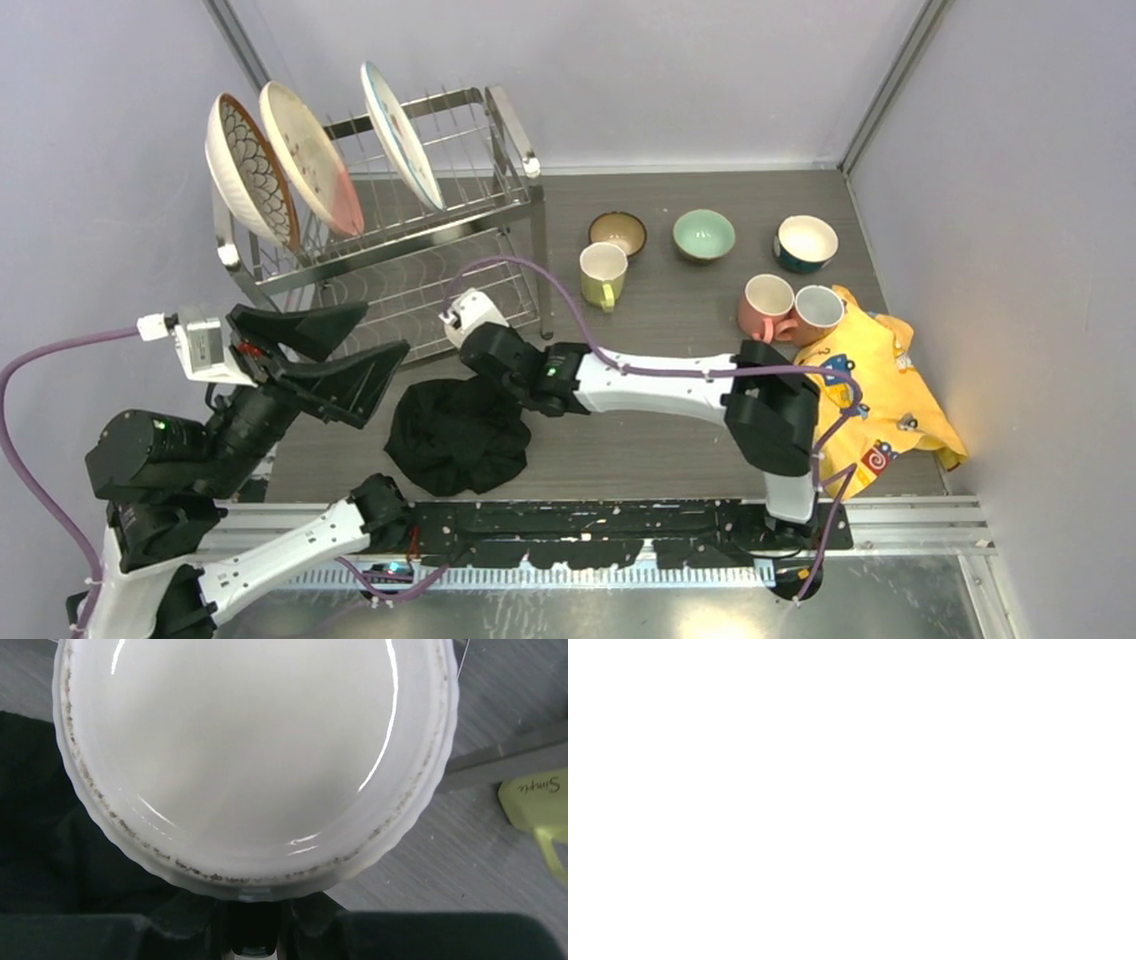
- Estimate the camera's range to the surface at 71,751. Reply in plain English.
- Close to 2.7 inches.
- Which has more distance from the camera: the white round dish at 255,748 or the surface at 151,885? Reply in plain English.
- The more distant is the surface at 151,885.
- Is the distance from the camera to the surface at 483,857 smaller than the distance from the camera to the surface at 79,827?
- no
- Say the depth of the surface at 43,736. Reply in plain English.
- Looks like 6.9 inches.
- Work out how far the surface at 530,888 is from the camera's viewpoint. Reply in plain English.
- It's about 12.0 inches away.
